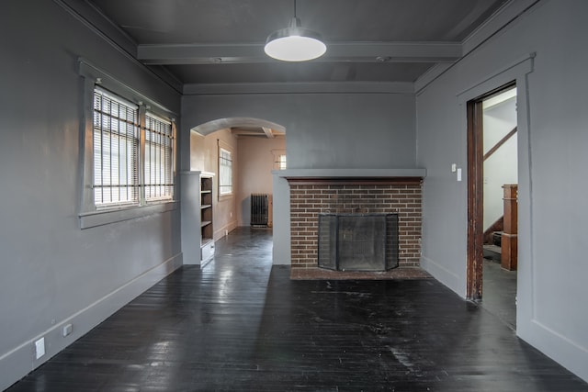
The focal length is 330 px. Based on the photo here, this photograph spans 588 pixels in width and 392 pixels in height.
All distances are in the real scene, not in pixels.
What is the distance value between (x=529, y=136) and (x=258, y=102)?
3552mm

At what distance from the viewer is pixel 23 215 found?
2.16m

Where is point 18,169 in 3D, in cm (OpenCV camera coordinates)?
(-179, -17, 213)

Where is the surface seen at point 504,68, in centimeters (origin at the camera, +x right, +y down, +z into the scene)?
(183, -111, 285)

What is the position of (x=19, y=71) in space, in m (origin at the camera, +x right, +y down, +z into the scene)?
(-1.78, -0.81, 2.13)

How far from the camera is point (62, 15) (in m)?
2.55

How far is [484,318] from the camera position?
305 centimetres

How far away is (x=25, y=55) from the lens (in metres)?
2.18

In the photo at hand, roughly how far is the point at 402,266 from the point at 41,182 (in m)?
4.39

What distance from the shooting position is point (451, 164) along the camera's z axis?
3.83 m

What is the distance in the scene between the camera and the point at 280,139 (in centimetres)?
1045

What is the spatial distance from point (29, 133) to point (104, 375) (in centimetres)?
169

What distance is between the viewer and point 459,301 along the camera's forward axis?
348 centimetres

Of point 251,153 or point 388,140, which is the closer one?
point 388,140

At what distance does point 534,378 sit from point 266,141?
9.21 metres

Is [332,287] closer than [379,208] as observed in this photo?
Yes

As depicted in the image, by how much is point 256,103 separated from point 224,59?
137cm

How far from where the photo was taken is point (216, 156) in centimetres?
768

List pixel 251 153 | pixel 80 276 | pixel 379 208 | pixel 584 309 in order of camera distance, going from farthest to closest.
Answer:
pixel 251 153, pixel 379 208, pixel 80 276, pixel 584 309

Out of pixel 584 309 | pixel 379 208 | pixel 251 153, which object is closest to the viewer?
pixel 584 309

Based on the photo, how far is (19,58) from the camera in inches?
84.0

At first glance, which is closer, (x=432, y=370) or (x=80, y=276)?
(x=432, y=370)

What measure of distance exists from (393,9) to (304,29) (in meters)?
1.16
